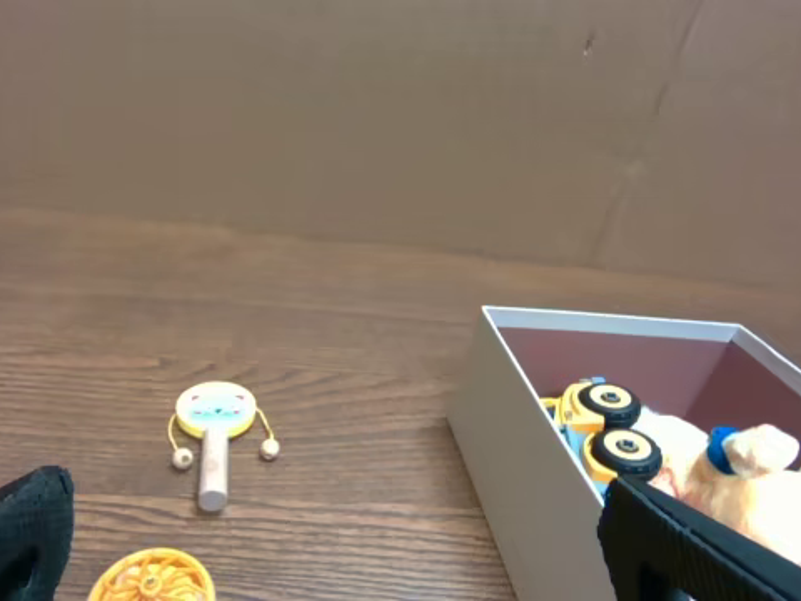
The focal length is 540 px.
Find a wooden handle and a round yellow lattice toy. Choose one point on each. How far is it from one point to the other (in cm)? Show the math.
Wooden handle: at (214, 441), depth ≈ 31.2 cm
Round yellow lattice toy: at (159, 575), depth ≈ 22.7 cm
Difference across the image ≈ 3.5 cm
Depth difference = 31.2 - 22.7 = 8.5 cm
Straight-line distance = sqrt(difference across the image^2 + depth difference^2) = sqrt(3.5^2 + 8.5^2) = 9.2 cm
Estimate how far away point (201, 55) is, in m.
0.52
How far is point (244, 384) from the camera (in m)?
0.38
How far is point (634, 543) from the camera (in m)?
0.09
